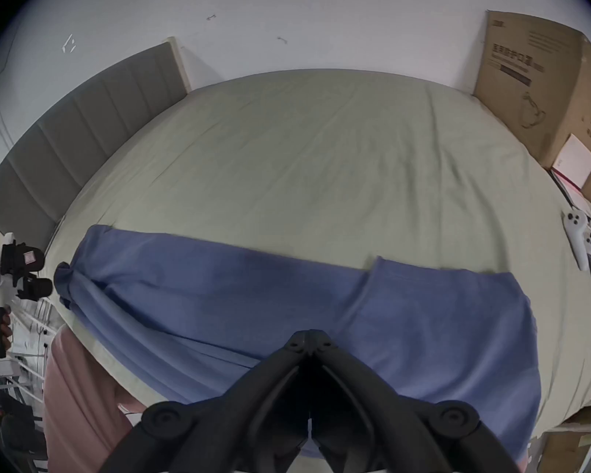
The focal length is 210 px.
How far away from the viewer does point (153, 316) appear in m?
0.18

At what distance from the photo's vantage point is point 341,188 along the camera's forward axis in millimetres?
257

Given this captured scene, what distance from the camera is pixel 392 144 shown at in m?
0.31

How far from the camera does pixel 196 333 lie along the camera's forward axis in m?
0.17

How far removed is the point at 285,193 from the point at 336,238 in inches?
3.68

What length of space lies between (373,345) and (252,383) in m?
0.12

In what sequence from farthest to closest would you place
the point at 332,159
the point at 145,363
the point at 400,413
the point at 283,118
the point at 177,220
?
the point at 283,118 → the point at 332,159 → the point at 177,220 → the point at 145,363 → the point at 400,413

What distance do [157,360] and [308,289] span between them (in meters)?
0.16

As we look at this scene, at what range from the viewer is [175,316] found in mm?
176

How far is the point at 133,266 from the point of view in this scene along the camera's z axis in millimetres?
229

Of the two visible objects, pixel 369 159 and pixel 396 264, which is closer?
pixel 396 264

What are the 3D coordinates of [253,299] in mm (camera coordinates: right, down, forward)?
(-38, 56, 179)

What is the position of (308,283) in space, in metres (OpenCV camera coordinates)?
(0.011, 0.042, 0.183)

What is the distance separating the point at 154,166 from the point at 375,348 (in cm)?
51.6

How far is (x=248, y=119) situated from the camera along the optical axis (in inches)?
17.14

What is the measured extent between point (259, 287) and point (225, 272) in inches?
1.65

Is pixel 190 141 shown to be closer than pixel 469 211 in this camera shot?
No

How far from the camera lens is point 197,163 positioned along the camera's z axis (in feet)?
1.15

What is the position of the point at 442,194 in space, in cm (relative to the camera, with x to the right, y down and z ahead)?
(19.7, -6.0, 23.2)

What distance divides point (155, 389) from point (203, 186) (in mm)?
277

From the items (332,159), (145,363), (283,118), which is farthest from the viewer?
(283,118)

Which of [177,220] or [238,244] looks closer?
[238,244]

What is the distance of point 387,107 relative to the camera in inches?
16.29
